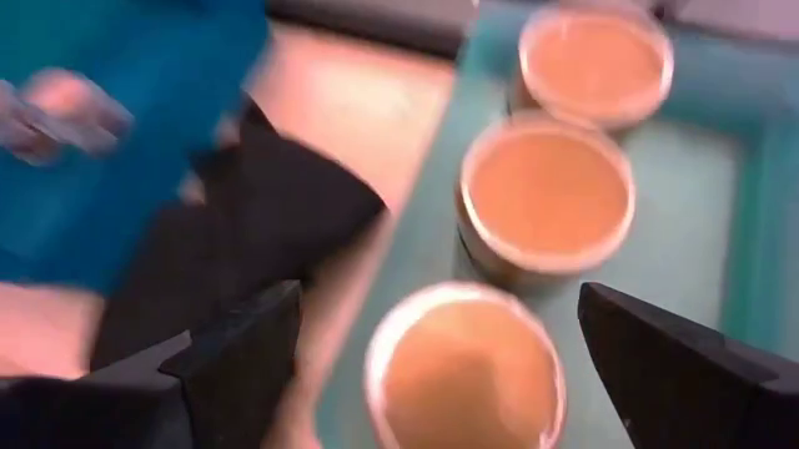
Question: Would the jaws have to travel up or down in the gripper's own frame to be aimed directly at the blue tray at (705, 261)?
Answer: You'd move down.

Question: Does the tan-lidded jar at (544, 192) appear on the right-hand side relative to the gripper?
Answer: yes

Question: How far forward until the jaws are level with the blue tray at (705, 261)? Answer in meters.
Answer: Close to 0.110 m.

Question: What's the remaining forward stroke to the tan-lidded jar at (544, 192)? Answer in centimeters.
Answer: About 3.3 cm.

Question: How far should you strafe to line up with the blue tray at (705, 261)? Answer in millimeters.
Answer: For the blue tray at (705, 261): 163 mm right.

